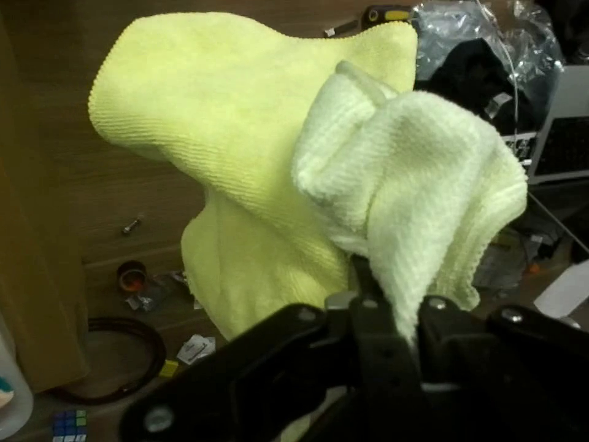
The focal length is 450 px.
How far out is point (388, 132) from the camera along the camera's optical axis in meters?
0.126

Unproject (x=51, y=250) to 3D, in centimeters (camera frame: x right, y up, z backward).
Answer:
(-26.1, -3.2, -48.7)

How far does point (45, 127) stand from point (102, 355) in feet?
1.407

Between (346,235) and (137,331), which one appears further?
(137,331)

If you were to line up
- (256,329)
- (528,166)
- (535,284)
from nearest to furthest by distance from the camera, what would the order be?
(256,329), (528,166), (535,284)

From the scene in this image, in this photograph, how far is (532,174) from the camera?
893 mm

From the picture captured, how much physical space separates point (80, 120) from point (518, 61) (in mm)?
706

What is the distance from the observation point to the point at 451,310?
0.125 m

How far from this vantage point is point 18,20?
0.544 m

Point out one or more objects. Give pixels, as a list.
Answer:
- towel [246,111]

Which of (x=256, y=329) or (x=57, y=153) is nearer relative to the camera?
(x=256, y=329)

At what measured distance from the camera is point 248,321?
17.1cm

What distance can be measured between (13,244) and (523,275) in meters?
1.322

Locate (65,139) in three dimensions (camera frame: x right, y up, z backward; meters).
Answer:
(-0.317, 0.113, -0.626)

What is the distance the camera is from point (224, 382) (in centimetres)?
9.4

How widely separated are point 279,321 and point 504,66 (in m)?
0.758

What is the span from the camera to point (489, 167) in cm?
12.9

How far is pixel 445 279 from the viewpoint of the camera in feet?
0.461
